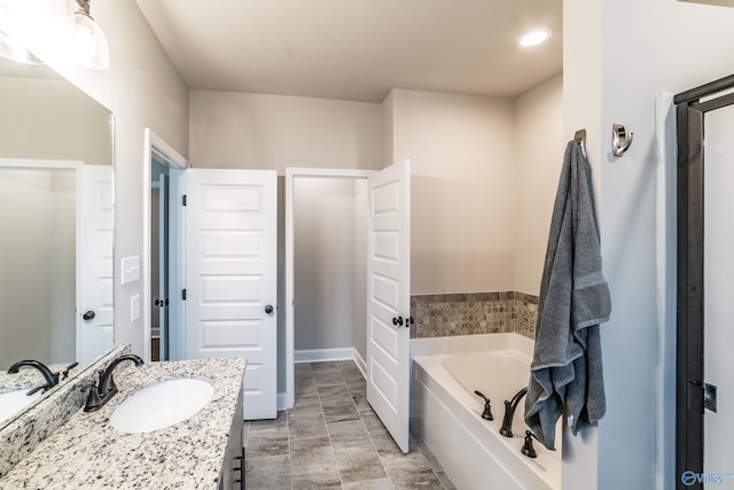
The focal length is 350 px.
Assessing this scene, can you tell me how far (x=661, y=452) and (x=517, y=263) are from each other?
1942 millimetres

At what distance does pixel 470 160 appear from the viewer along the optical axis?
9.77 feet

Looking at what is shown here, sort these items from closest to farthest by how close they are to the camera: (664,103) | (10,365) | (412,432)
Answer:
(10,365) < (664,103) < (412,432)

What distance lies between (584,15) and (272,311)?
259 cm

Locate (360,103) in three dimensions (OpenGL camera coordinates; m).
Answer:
(-0.06, 1.26, -3.17)

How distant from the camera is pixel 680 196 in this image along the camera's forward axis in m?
1.16

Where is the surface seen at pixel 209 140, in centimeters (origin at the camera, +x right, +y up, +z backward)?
(-131, 86, -294)

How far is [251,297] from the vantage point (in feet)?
9.37

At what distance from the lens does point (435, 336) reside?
291 centimetres

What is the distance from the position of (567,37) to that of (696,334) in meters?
1.08

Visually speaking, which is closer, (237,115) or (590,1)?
(590,1)

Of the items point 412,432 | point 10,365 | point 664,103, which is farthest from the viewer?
point 412,432

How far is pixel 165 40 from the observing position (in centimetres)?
218

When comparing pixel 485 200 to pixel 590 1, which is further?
pixel 485 200

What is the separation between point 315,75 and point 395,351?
6.93 ft

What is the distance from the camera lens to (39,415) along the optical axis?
3.34ft

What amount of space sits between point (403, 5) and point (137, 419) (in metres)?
2.20

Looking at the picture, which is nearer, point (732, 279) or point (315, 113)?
point (732, 279)

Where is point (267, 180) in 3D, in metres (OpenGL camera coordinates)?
(-0.80, 0.52, -2.85)

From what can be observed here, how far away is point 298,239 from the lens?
4.32 metres

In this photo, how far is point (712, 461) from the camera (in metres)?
1.08

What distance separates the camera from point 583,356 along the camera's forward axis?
45.4 inches

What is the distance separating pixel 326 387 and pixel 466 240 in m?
1.99
